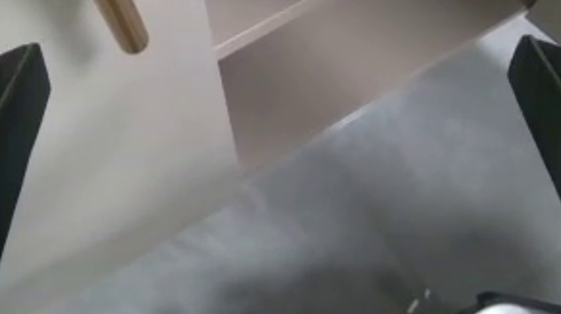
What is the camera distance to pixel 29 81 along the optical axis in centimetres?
11.6

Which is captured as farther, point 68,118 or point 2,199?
point 68,118

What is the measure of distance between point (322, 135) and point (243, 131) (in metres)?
0.17

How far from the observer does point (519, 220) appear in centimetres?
80.0

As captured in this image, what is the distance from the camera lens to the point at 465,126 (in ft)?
2.68

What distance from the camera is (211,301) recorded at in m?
0.75

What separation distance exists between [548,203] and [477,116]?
0.442ft

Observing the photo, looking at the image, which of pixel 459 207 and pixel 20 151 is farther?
pixel 459 207

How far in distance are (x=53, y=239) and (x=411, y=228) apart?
460 mm

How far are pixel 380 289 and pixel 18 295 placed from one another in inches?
16.25

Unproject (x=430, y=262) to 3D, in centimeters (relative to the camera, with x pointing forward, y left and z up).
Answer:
(78.5, -17.9, -12.4)

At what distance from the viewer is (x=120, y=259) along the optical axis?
26.62 inches

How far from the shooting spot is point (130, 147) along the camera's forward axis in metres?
0.39

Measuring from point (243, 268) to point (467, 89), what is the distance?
364 mm

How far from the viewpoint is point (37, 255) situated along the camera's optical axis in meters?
0.49

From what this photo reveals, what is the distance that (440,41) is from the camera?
684 mm

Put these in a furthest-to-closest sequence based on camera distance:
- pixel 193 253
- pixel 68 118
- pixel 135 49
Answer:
pixel 193 253 → pixel 68 118 → pixel 135 49

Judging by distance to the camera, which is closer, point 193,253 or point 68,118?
point 68,118

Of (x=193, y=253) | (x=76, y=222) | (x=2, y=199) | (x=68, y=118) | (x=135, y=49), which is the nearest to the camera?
(x=2, y=199)

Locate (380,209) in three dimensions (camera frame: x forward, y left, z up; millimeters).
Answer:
(793, -122, -61)

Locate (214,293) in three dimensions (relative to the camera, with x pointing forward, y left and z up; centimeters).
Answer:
(75.6, 7.8, -15.9)

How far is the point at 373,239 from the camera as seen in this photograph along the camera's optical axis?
0.79 meters

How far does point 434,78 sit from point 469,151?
102mm
